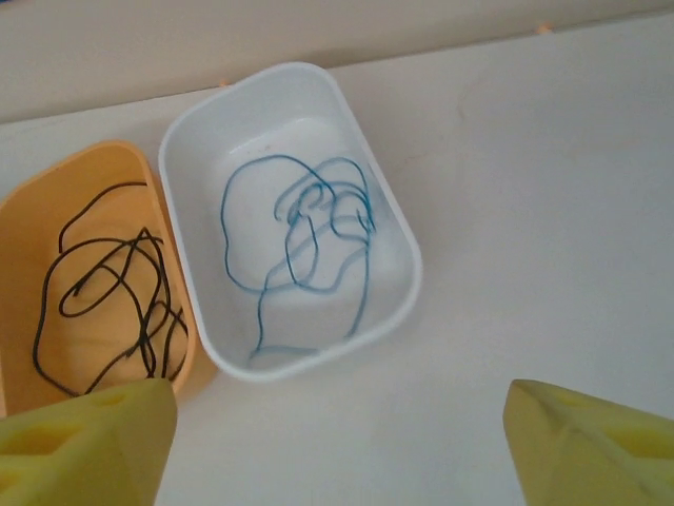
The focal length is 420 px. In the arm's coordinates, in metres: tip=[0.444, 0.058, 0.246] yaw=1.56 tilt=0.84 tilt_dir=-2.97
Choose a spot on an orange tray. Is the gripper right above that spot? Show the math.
Orange tray: at (78, 347)
Going straight down, the gripper lands at: (402, 406)
Offset right in the picture ~ -0.288 m
Offset up in the picture ~ 0.048 m
Picture right, in the arm's axes = (cos(yaw), sin(yaw)) = (cos(1.56), sin(1.56)) = (0.011, 1.000)
Picture up, in the arm's axes = (-sin(yaw), cos(yaw)) = (-1.000, 0.011)
Move = offset right * picture right + offset up * picture up = -0.288 * (0.011, 1.000) + 0.048 * (-1.000, 0.011) = (-0.051, -0.287) m
Target = tip + move = (0.444, 0.058) + (-0.051, -0.287) = (0.393, -0.229) m
Length of the move = sqrt((-0.051)**2 + (-0.287)**2) = 0.291 m
Lined up (within 0.02 m)? 0.291 >= 0.02, so no
